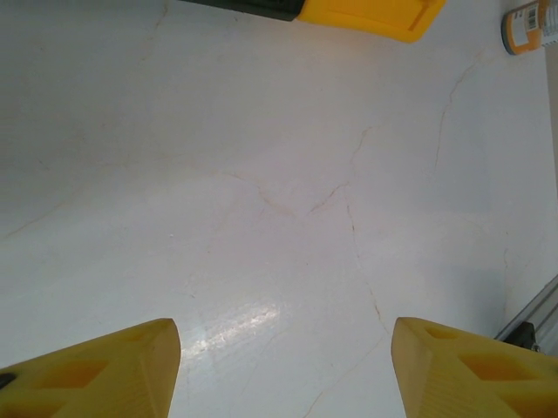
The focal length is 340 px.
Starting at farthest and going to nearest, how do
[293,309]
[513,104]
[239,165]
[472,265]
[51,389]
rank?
[513,104] > [472,265] > [293,309] > [239,165] > [51,389]

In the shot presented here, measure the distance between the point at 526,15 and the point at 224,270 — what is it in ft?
1.467

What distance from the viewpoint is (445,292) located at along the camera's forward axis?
1.117 ft

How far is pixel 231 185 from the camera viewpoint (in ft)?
0.676

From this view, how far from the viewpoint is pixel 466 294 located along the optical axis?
365 millimetres

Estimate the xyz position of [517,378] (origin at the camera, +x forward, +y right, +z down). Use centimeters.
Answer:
(6.5, 4.6, 3.3)

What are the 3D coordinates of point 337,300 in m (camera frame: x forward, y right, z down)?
(0.256, 0.044, 0.069)

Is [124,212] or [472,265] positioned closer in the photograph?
[124,212]

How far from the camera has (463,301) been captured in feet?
1.186

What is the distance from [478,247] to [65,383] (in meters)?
0.407

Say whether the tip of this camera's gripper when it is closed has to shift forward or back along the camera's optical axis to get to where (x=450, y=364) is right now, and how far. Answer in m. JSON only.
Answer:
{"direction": "back", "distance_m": 0.028}

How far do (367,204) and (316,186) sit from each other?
0.182ft

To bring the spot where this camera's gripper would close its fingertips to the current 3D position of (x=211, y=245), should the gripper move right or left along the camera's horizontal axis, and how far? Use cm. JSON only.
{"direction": "left", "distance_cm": 4.1}

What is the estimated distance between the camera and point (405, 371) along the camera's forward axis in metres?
0.085

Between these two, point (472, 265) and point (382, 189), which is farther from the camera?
point (472, 265)

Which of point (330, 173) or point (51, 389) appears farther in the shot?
point (330, 173)

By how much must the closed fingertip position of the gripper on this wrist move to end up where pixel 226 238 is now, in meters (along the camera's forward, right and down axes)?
(0.111, -0.033, -0.017)

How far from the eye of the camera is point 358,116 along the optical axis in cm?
26.9

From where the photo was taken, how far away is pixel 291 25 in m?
0.232

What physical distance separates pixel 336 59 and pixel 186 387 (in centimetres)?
24.1

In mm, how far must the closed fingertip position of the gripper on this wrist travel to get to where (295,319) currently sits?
146

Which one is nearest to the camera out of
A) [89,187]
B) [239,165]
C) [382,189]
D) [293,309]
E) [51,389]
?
[51,389]

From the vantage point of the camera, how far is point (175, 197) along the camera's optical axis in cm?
18.7

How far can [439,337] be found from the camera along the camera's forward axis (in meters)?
0.078

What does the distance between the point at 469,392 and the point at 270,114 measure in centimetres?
19.2

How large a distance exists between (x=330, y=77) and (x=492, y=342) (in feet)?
0.716

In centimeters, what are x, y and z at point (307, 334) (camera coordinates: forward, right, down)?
(24.0, 2.0, 8.9)
